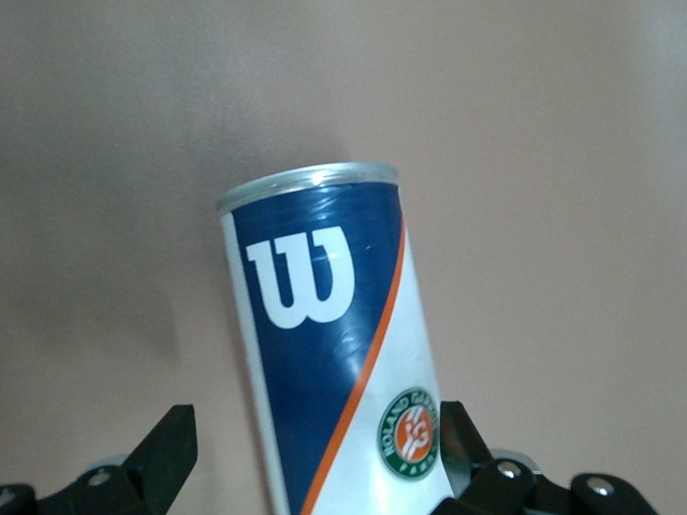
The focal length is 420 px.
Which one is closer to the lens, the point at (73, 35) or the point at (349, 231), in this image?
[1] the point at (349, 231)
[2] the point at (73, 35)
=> [1] the point at (349, 231)
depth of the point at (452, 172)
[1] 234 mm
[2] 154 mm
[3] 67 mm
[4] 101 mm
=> [1] 234 mm
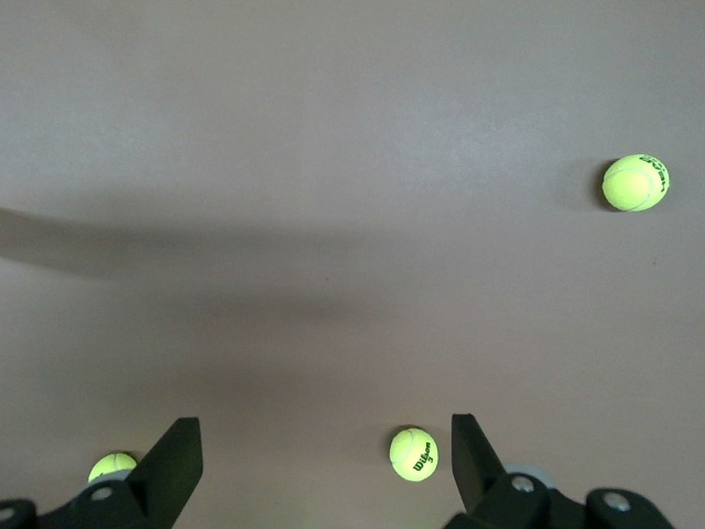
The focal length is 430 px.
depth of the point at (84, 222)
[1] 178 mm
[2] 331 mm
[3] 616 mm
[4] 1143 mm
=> [3] 616 mm
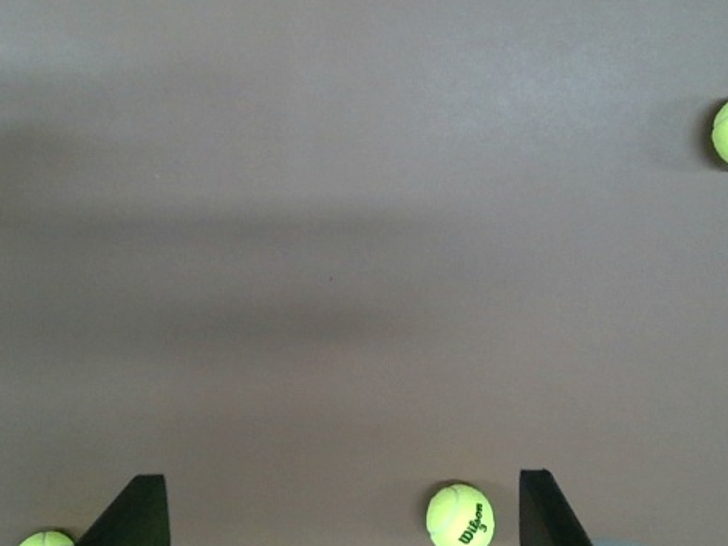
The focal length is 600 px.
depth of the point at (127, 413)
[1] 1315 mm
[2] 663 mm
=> [2] 663 mm
